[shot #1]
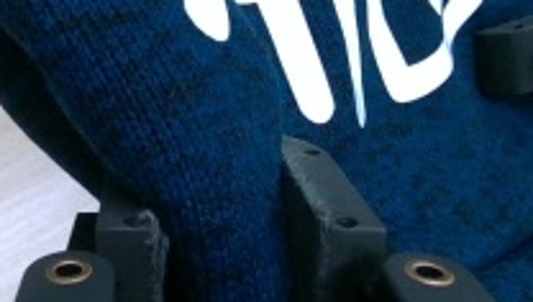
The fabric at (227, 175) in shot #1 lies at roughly 8.6 cm from the camera.
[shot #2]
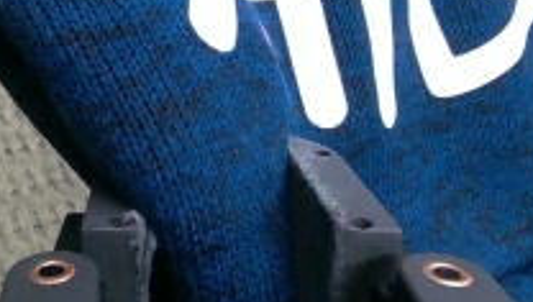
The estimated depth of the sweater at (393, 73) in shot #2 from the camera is 14.4 cm.
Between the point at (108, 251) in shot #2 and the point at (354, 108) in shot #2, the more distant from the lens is the point at (354, 108) in shot #2.
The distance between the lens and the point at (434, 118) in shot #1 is 17.3 cm.
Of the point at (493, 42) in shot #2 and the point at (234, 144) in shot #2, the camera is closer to the point at (234, 144) in shot #2.
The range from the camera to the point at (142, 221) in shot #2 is 8.0 cm.
